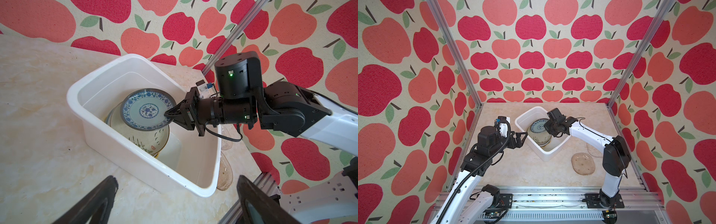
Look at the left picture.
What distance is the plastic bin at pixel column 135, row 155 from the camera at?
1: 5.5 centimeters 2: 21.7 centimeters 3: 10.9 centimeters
2
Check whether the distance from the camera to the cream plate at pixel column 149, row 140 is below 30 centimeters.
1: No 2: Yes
1
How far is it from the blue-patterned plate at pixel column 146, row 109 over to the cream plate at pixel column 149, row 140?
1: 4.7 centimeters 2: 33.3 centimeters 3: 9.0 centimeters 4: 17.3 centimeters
3
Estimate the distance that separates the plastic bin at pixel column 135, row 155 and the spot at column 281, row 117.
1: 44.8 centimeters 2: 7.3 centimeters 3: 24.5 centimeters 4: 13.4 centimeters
3
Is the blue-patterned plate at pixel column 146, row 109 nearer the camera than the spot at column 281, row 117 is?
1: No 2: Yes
1
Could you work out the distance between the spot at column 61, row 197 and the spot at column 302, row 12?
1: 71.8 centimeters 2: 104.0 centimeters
2
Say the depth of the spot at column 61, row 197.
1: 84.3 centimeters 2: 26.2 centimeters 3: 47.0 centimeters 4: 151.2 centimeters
2
